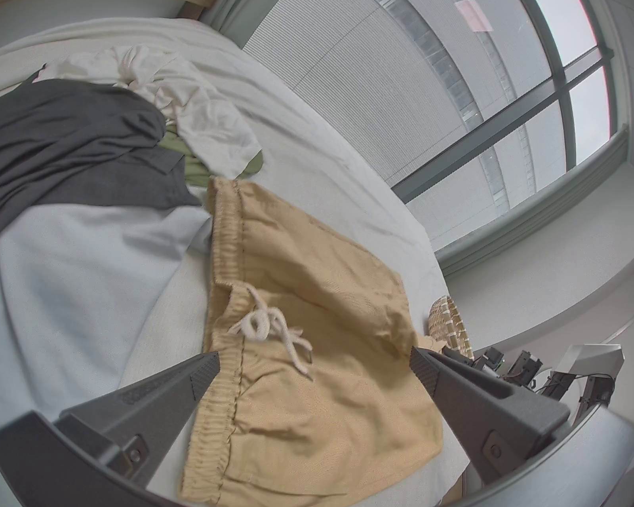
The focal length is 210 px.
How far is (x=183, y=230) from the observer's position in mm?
156

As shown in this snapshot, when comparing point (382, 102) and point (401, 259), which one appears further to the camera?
point (382, 102)

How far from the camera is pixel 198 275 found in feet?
0.583

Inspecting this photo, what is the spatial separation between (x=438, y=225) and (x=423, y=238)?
0.519m

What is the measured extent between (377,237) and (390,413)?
0.419 meters

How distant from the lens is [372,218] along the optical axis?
1.978 feet

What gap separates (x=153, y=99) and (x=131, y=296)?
236 mm

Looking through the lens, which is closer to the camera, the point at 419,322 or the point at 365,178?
the point at 419,322

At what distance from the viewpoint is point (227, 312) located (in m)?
0.159

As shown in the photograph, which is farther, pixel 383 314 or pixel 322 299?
pixel 383 314

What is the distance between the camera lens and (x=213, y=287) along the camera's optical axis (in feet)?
0.569

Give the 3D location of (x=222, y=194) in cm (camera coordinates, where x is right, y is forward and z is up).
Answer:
(-10.1, 20.1, 6.3)

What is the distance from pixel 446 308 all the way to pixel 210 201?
1.860 feet

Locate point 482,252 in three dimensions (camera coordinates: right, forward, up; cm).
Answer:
(150.2, 156.0, 0.7)

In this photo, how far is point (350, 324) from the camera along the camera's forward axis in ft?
0.745

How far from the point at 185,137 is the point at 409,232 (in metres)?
0.975

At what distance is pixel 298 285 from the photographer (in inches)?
7.99

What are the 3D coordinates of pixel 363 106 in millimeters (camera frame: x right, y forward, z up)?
(272, 1001, 838)

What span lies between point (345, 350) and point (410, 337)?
0.332 feet

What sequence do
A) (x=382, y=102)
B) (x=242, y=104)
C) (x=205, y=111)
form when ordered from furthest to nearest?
(x=382, y=102) → (x=242, y=104) → (x=205, y=111)

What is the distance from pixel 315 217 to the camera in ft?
1.220

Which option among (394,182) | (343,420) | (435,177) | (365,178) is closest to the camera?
(343,420)

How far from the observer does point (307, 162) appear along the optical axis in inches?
18.26
